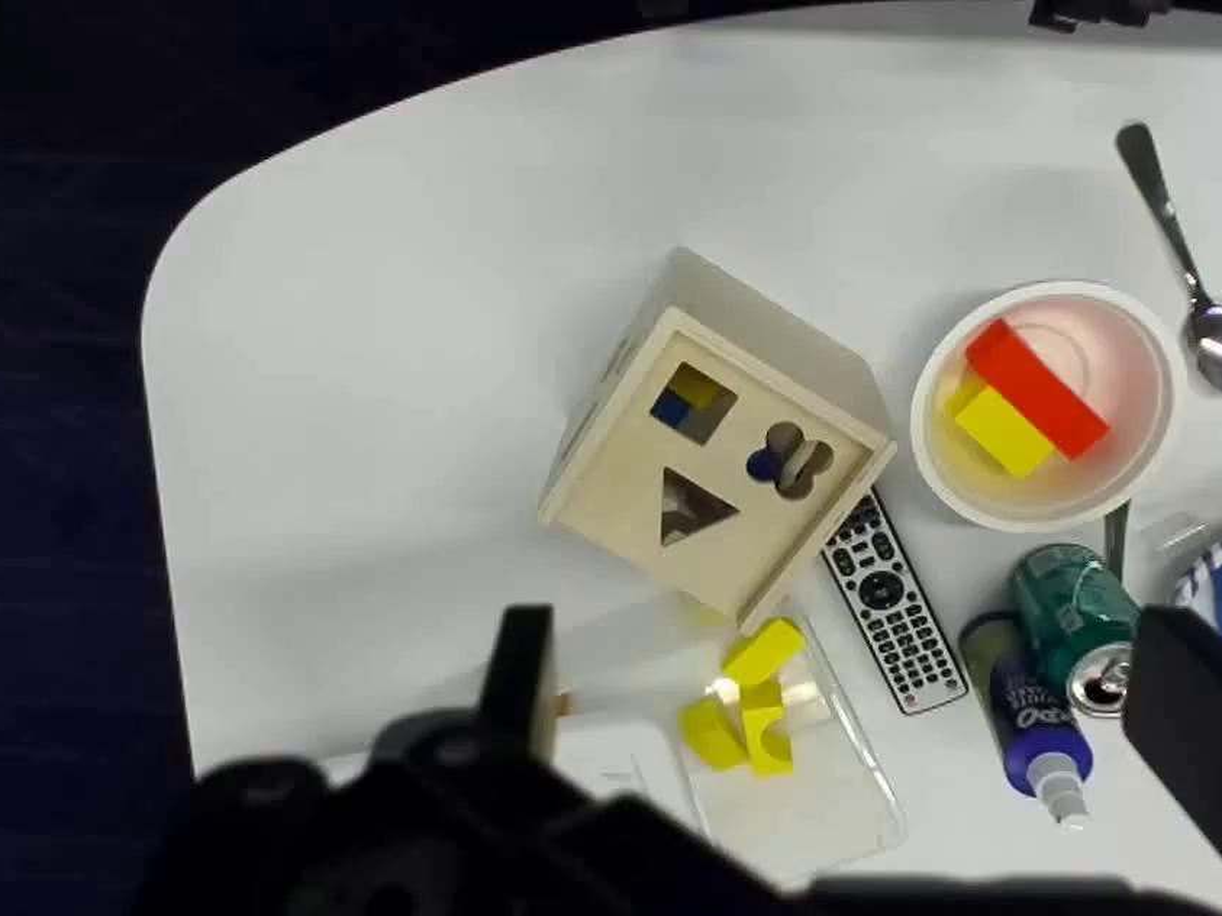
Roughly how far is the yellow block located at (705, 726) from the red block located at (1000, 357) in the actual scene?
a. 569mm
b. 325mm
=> b.
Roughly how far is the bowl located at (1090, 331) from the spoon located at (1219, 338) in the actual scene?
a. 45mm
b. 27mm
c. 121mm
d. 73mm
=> d.
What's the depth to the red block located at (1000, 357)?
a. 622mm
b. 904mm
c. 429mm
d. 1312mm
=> a.
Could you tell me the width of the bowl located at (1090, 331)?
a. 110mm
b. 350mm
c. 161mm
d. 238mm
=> c.
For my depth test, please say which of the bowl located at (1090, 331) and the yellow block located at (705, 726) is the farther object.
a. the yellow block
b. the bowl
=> a.
